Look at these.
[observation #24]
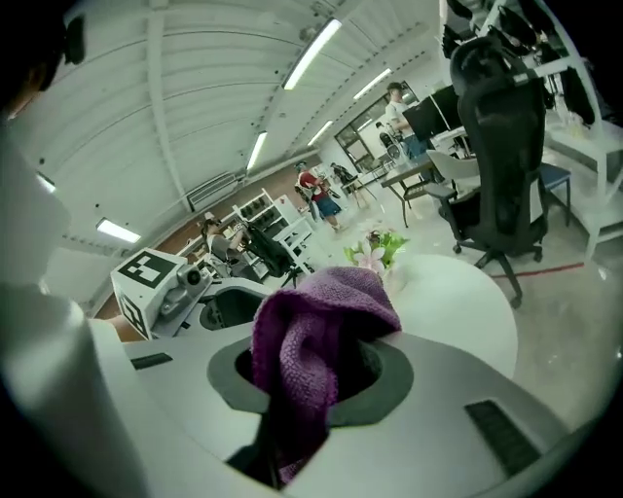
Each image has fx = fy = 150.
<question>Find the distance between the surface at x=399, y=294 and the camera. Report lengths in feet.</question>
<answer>1.1 ft</answer>
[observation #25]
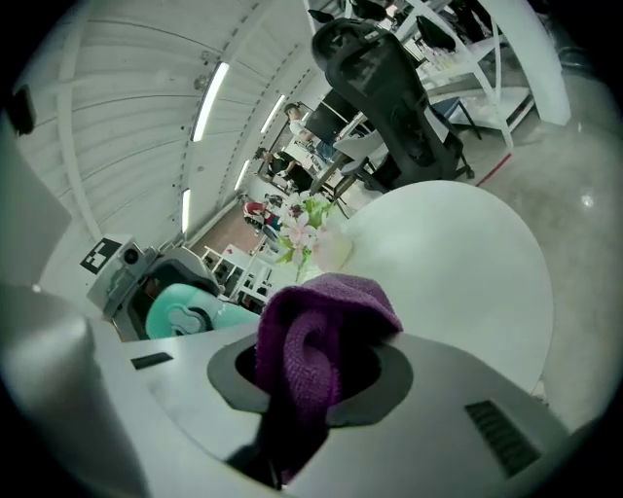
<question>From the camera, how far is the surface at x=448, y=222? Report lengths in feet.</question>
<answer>0.5 ft</answer>
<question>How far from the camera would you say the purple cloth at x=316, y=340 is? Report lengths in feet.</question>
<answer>0.2 ft</answer>
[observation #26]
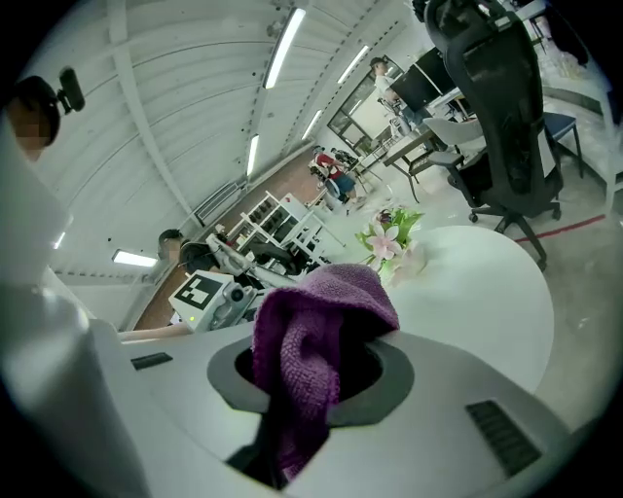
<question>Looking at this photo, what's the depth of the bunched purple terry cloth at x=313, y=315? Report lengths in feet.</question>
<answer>0.2 ft</answer>
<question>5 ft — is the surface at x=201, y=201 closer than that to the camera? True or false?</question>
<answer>false</answer>
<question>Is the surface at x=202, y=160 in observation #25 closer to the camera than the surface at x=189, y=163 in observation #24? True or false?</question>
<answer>false</answer>
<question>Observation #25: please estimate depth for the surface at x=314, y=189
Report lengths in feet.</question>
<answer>5.5 ft</answer>
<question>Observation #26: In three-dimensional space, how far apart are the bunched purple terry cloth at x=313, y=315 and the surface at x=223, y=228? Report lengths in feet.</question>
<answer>14.0 ft</answer>
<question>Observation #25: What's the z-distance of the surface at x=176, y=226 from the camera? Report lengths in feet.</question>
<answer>10.0 ft</answer>
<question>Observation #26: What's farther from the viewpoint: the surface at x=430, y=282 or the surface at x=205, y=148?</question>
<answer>the surface at x=205, y=148</answer>
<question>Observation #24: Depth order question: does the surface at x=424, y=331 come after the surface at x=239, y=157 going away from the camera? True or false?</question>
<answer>false</answer>
